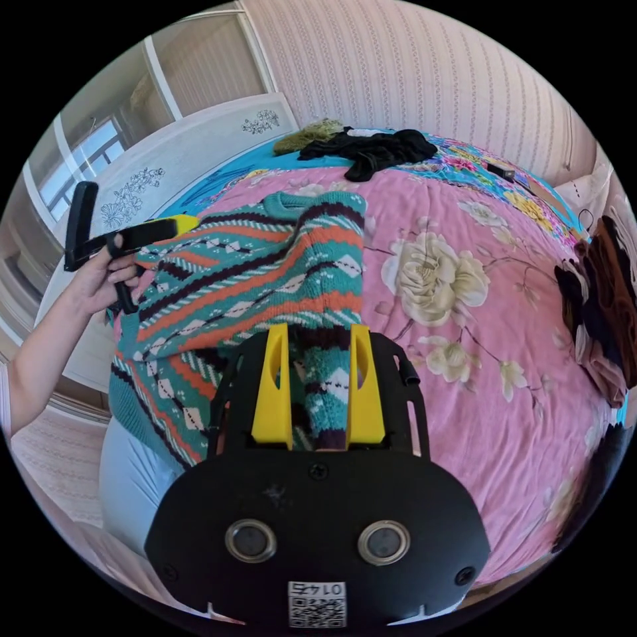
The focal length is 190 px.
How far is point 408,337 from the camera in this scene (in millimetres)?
199

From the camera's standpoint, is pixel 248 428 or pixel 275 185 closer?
pixel 248 428

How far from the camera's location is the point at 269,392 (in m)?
0.074

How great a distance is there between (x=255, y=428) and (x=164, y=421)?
0.226 metres

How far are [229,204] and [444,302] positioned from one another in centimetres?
62.2

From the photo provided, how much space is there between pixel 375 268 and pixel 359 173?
33.3 cm

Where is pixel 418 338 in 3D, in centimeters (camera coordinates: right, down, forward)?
(11.2, 1.4, 19.5)

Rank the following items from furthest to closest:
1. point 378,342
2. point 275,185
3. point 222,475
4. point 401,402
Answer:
point 275,185 → point 378,342 → point 401,402 → point 222,475

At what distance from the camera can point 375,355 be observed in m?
0.091

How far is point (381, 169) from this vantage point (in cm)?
39.9

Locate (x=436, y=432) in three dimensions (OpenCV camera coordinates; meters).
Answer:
(0.115, 0.106, 0.145)

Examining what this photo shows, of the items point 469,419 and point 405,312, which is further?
point 405,312

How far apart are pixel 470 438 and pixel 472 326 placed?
12.8cm

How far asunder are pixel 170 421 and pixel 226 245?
0.305 m

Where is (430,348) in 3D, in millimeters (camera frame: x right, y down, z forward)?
(122, 25, 185)

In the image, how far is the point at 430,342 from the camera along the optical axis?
18.9 cm

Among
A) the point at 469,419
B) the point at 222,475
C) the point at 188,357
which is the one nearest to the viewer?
the point at 222,475

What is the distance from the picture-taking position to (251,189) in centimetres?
48.5

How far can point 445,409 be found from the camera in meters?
0.152

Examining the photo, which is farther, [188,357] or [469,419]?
[188,357]

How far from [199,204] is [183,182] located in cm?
33.9

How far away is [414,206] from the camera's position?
29.8 centimetres

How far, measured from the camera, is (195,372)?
0.192m
